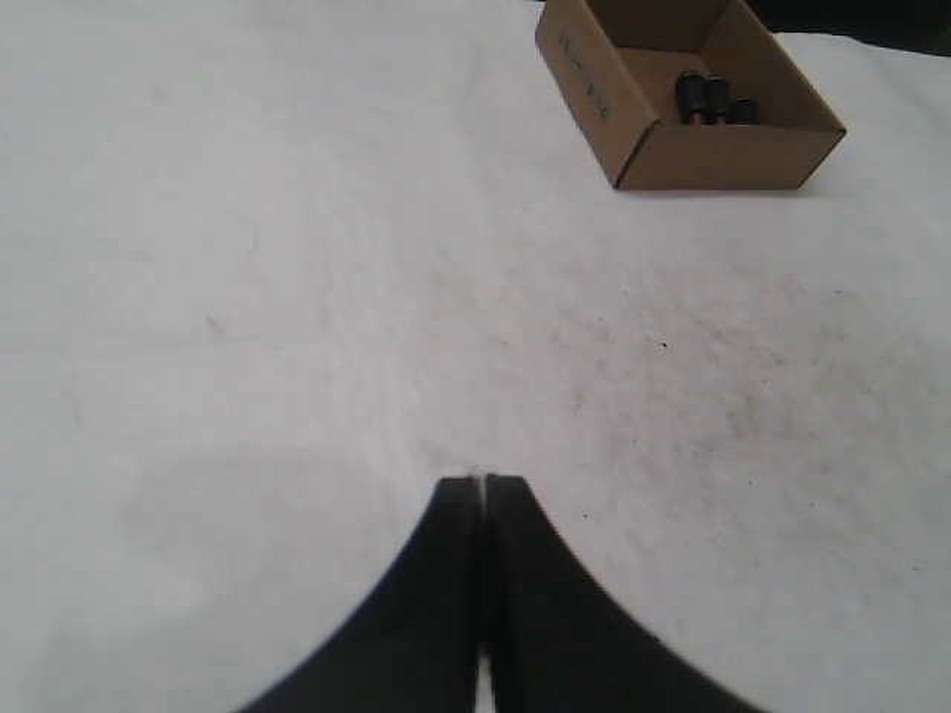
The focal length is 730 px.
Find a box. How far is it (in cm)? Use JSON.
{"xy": [699, 141], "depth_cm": 41.3}
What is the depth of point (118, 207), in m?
0.319
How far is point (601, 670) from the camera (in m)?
0.066
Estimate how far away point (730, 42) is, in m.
0.521
